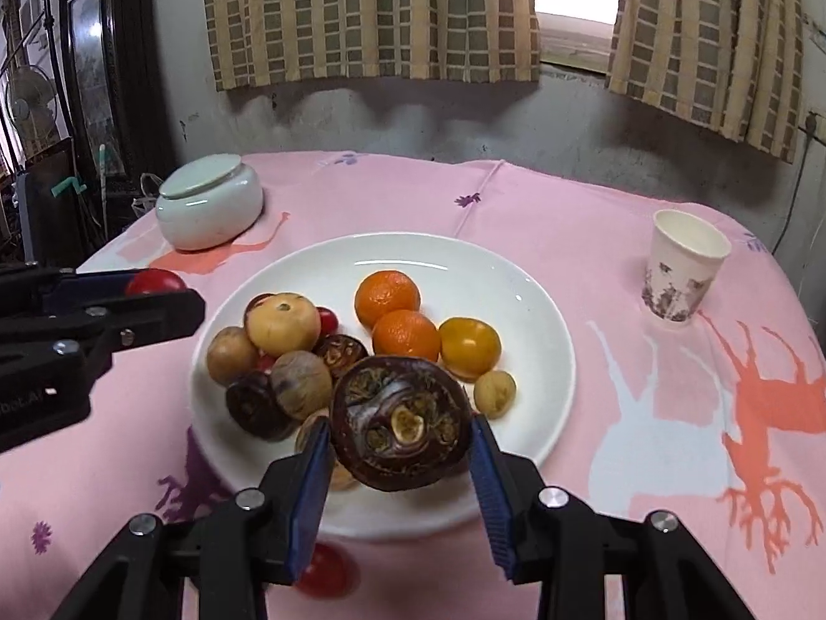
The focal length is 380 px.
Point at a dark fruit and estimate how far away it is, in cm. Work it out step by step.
Position in the image: (400, 416)
Opposite edges: (330, 423), (470, 423)
Size in pixels = 470 − 330 = 140 px
Real size ≈ 4.2 cm
Depth = focal length × real size / size in pixels = 380 × 4.2 / 140 = 11.4 cm
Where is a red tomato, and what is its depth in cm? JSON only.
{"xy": [153, 280], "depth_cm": 12.7}
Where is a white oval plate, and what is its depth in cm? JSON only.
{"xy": [458, 278], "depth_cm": 31.1}
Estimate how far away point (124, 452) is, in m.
0.218
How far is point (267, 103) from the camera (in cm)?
99.2
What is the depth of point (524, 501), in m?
0.080
